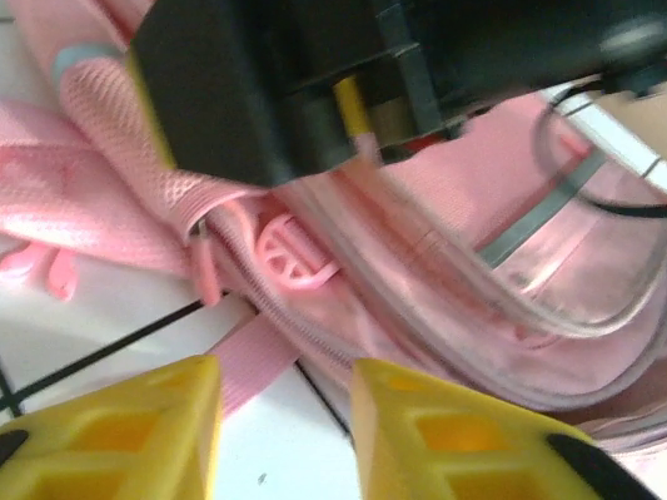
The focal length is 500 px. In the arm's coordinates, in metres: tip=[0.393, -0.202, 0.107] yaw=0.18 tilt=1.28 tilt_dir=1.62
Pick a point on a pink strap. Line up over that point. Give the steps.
Pink strap: pixel (257, 356)
Spot straight below the gripper: below the picture
Error right in the picture: about 0.029 m
Error up in the picture: about 0.058 m
Picture right, in the arm's axes = (cos(yaw), sin(yaw)) = (cos(0.18), sin(0.18)) = (0.984, 0.179)
Picture up, in the arm's axes = (-sin(yaw), cos(yaw)) = (-0.179, 0.984)
Move = error right * picture right + error up * picture up = 0.029 * (0.984, 0.179) + 0.058 * (-0.179, 0.984) = (0.018, 0.062) m
New position = tip + move = (0.393, -0.202) + (0.018, 0.062) = (0.411, -0.140) m
Distance to move = sqrt(0.018^2 + 0.062^2) = 0.065 m
Lined up before the move (within 0.02 m)? 0.065 >= 0.02, so no
